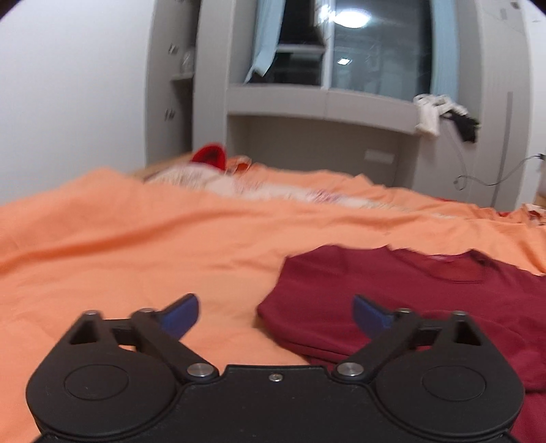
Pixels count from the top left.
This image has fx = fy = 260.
more remote of the spot at pixel <483, 296> and the spot at pixel <434, 155>: the spot at pixel <434, 155>
estimated depth of the spot at pixel <312, 116>: 1.53 m
Euclidean the spot at pixel <293, 42>–the spot at pixel <312, 116>: 1.09 m
the spot at pixel <293, 42> camera range: 1.88 m
